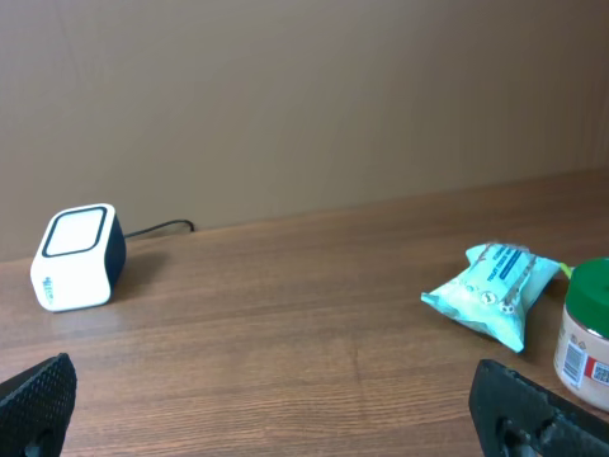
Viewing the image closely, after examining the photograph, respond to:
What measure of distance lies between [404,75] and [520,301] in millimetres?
345

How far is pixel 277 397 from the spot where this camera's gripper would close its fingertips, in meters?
0.250

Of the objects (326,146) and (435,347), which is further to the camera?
(326,146)

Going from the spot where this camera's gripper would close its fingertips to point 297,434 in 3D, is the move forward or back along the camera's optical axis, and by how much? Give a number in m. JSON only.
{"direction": "forward", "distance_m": 0.198}

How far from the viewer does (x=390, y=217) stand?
59.1cm

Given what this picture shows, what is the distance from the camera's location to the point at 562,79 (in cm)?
59.7

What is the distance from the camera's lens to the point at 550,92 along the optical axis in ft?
1.979

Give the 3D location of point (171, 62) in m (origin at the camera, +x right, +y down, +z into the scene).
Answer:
(-0.175, -0.218, 0.528)

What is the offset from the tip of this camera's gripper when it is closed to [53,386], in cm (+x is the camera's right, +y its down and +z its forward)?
(-4.5, -0.1, -1.2)

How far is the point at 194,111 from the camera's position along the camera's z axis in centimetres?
55.8

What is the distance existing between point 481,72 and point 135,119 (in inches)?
18.96

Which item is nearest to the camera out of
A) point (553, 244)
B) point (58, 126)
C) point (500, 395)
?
point (500, 395)

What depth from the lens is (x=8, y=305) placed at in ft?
1.644

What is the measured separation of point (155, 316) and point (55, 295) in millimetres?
131

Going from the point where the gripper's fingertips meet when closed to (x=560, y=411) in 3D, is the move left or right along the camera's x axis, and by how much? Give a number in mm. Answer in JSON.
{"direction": "right", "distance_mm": 50}

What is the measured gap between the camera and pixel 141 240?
2.049ft

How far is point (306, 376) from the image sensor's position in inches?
13.46

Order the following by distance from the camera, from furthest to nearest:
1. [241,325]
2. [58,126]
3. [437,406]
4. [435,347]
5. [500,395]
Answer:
[58,126] > [241,325] > [435,347] > [437,406] > [500,395]

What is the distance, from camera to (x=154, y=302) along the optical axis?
18.37 inches

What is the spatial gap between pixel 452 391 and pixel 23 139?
60.9 centimetres

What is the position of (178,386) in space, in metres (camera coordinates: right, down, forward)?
(-0.109, 0.136, 0.346)

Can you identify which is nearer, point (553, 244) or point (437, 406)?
point (437, 406)

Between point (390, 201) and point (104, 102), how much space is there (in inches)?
17.11

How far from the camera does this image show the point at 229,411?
0.317 metres

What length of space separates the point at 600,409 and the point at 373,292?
0.659 ft

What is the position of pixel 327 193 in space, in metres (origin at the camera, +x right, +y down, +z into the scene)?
(0.034, -0.053, 0.633)

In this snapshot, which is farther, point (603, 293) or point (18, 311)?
point (18, 311)
